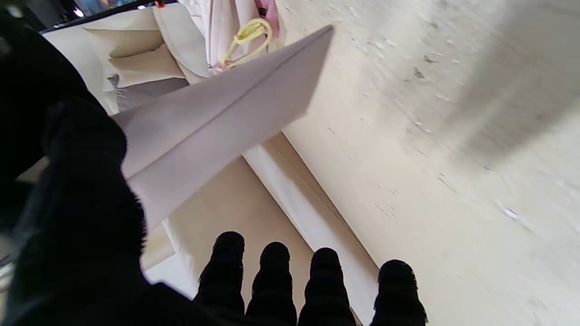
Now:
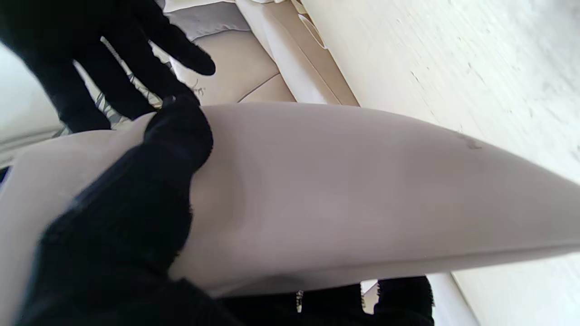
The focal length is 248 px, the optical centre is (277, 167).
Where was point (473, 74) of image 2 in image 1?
[369, 126]
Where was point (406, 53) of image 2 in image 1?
[324, 113]
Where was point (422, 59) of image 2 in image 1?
[335, 117]
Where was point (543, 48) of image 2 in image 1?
[400, 105]
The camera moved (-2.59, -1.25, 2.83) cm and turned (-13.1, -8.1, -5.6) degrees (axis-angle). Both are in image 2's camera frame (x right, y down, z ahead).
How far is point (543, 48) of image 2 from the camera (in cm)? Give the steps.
In image 1: (400, 105)
Lens distortion: too large to triangulate
Estimated depth ≈ 15.4 cm
